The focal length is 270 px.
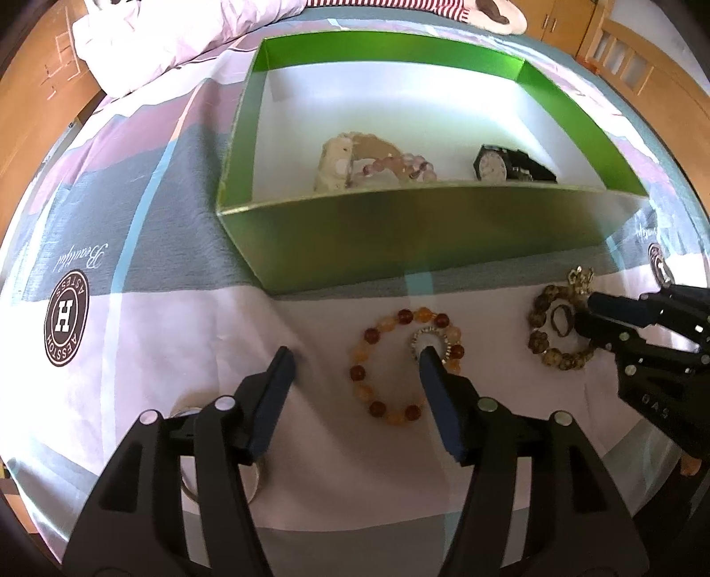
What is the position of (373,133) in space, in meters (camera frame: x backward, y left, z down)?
(-0.197, -0.015, -0.120)

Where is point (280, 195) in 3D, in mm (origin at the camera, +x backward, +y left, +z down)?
(-167, 49, -56)

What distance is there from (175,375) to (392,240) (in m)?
0.132

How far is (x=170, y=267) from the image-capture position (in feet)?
0.471

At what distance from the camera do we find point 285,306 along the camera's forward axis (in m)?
0.139

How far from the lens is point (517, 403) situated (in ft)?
0.395

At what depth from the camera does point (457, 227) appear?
10.9 cm

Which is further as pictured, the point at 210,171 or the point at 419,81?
the point at 419,81

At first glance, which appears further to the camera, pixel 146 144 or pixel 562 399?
pixel 146 144

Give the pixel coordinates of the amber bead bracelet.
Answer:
(406, 362)

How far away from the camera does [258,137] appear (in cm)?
14.4

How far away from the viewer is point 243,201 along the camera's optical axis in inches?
4.06

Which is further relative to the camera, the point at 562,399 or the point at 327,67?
the point at 327,67

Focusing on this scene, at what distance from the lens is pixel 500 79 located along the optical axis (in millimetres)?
208

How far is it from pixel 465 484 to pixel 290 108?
0.308 metres

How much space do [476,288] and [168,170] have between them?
9.92 inches

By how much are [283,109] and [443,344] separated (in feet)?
0.768

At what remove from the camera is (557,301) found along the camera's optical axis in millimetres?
146
